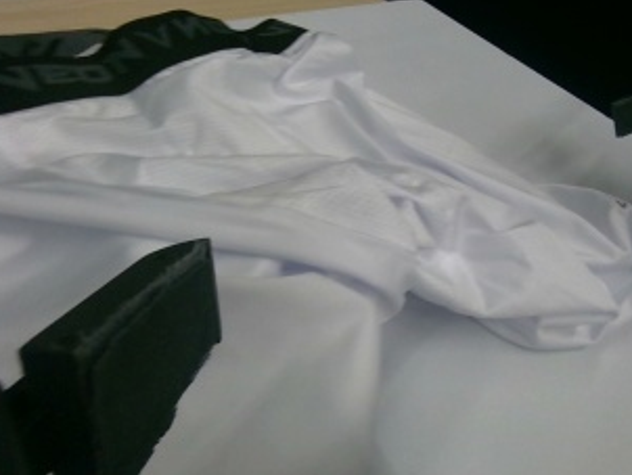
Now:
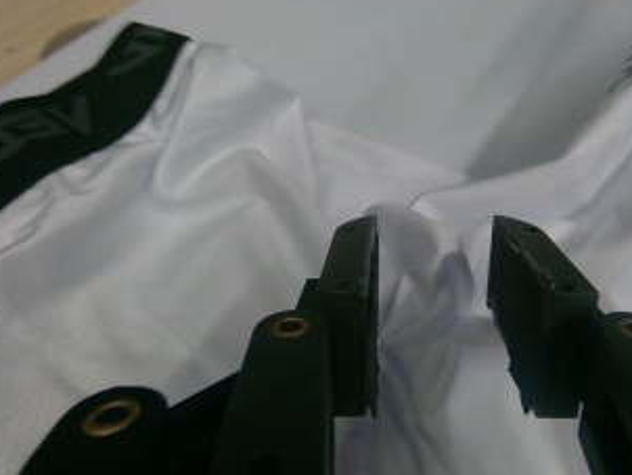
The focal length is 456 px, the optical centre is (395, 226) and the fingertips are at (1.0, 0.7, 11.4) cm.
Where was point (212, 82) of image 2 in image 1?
[326, 43]
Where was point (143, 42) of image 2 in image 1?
[279, 27]
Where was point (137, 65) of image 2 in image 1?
[274, 35]
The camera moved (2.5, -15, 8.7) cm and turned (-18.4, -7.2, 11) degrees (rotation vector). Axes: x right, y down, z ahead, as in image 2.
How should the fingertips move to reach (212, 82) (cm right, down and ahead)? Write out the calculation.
Same point in image 1: (326, 43)
Lens distortion: small
With the camera's turn undone = (326, 43) rotated by (18.4, 7.2, -11) degrees = (320, -138)
Disparity in y = -138 - 82 = -220 px
Pixels from centre = -138 - 226 = -364 px
Depth = (focal length · move down - pixels from centre · move ahead) / disparity = (456 · (-15) - (-364) · 8.7) / (-220) = (-6840 - (-3166.8)) / (-220) = -3673.2 / (-220) = 16.7 cm
Right of the camera = (x - centre x) · depth / focal length = (212 - 395) · 16.7 / 456 = -6.7 cm
Down from the camera = (y - centre y) · depth / focal length = (82 - 226) · 16.7 / 456 = -5.3 cm
From the fingertips = (right, down, depth) - fingertips = (-6.7, -5.3, 16.7) - (1.0, 0.7, 11.4) = (-7.7, -6.0, 5.3) cm
Between the fingers? no
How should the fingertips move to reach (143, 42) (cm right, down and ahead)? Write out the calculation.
Same point in image 1: (279, 27)
Lens distortion: small
With the camera's turn undone = (279, 27) rotated by (18.4, 7.2, -11) degrees = (263, -144)
Disparity in y = -144 - 42 = -186 px
Pixels from centre = -144 - 226 = -370 px
Depth = (focal length · move down - pixels from centre · move ahead) / disparity = (456 · (-15) - (-370) · 8.7) / (-186) = (-6840 - (-3219)) / (-186) = -3621 / (-186) = 19.5 cm
Right of the camera = (x - centre x) · depth / focal length = (143 - 395) · 19.5 / 456 = -10.8 cm
Down from the camera = (y - centre y) · depth / focal length = (42 - 226) · 19.5 / 456 = -7.9 cm
From the fingertips = (right, down, depth) - fingertips = (-10.8, -7.9, 19.5) - (1.0, 0.7, 11.4) = (-11.8, -8.6, 8.1) cm
Between the fingers? no
